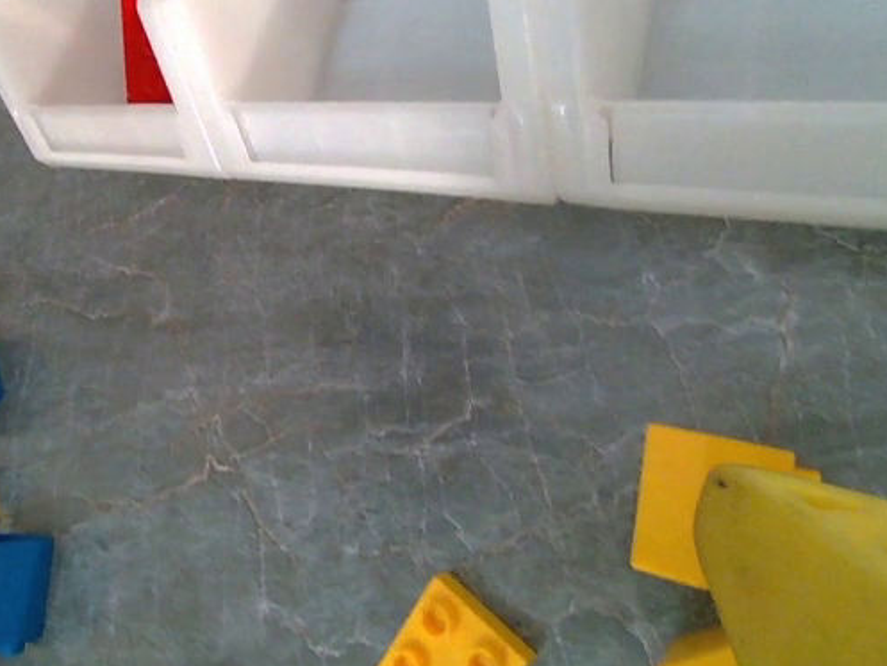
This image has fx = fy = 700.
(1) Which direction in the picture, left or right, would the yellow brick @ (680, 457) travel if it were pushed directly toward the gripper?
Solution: left
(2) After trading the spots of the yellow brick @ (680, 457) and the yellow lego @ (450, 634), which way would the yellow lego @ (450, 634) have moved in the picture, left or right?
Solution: right
